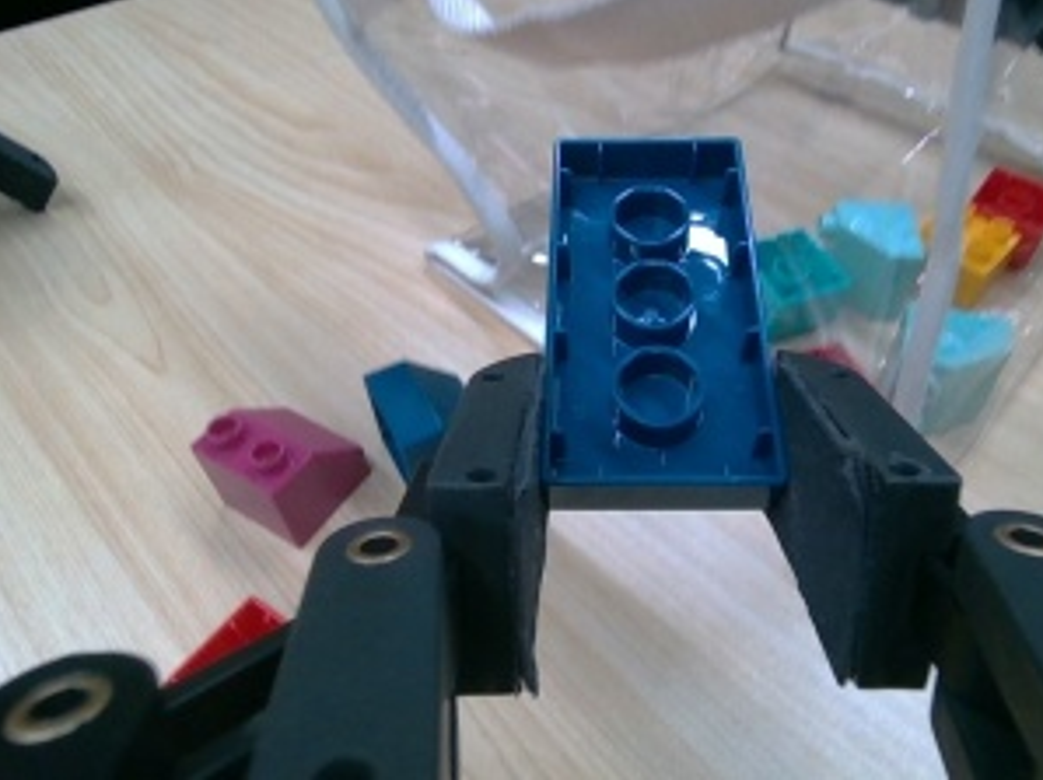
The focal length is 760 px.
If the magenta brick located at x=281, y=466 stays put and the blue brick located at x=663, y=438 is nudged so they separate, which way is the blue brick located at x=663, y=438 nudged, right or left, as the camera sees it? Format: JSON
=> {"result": "right"}
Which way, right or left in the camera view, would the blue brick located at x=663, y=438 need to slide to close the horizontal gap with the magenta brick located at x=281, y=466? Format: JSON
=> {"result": "left"}
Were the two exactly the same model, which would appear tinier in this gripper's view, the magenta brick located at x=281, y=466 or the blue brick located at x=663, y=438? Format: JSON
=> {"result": "the magenta brick"}
